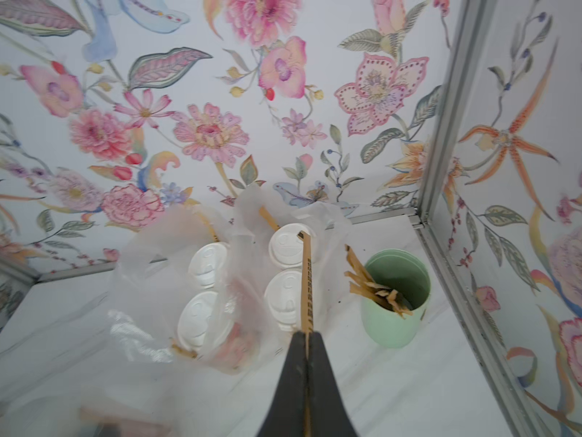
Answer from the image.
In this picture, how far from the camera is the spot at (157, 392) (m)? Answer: It's about 0.509 m away.
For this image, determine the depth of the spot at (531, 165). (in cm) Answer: Depth: 32.3 cm.
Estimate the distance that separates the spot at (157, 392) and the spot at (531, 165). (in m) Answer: Around 0.741 m.
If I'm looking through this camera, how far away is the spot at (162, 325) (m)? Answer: 0.351 m or so.
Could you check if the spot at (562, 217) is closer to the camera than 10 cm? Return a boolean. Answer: false
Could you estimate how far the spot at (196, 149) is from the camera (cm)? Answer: 54.3 cm from the camera.
